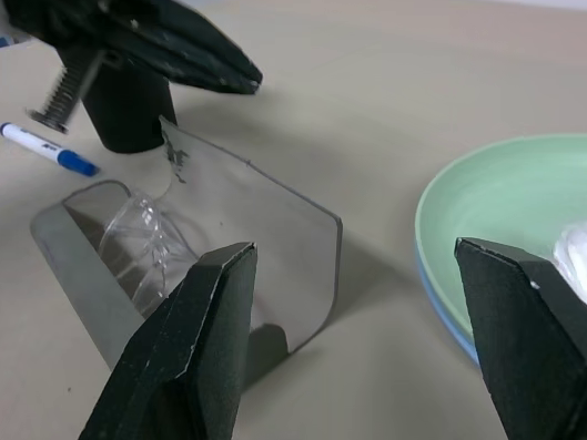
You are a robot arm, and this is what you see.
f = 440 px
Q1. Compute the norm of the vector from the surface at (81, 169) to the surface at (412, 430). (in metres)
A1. They're about 0.265 metres apart.

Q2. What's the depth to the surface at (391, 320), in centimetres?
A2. 18.5 centimetres, roughly.

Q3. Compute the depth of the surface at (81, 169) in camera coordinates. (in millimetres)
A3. That's 303 millimetres.

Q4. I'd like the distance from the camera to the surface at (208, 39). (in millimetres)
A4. Maybe 199 millimetres.

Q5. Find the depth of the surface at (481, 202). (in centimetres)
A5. Its depth is about 22.2 centimetres.

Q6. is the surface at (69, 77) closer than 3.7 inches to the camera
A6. no

